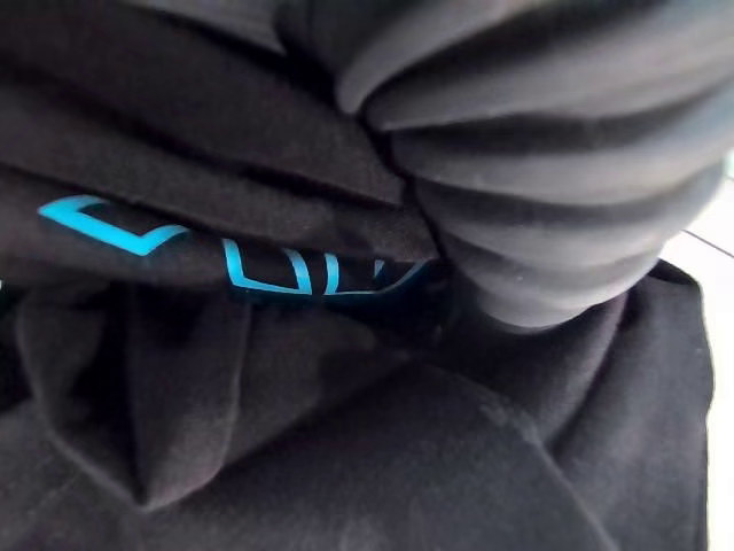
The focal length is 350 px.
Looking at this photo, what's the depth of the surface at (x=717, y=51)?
~39 mm
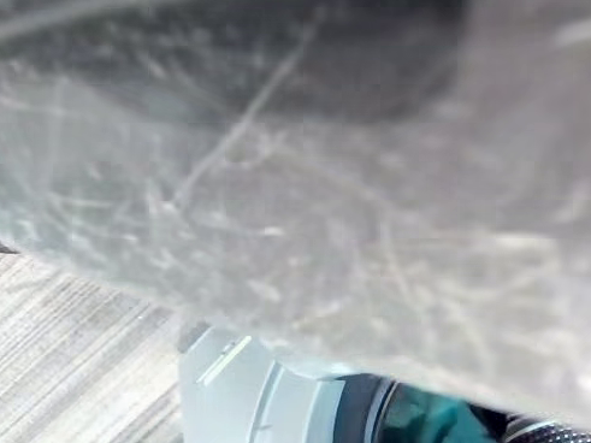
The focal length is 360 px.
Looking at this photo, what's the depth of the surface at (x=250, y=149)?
~110 mm
